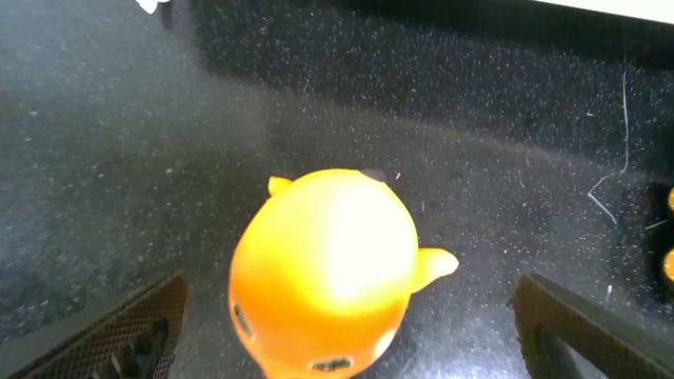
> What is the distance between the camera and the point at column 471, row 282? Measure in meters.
Roughly 0.215 m from the viewpoint.
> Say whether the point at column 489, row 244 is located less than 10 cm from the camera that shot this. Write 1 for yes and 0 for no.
0
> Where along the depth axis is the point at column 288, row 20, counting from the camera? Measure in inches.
About 11.3 in from the camera.
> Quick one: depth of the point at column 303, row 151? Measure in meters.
Approximately 0.251 m.
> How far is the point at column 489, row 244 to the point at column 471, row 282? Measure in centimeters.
I get 2.8 cm.
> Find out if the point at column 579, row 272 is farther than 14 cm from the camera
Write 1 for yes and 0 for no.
1
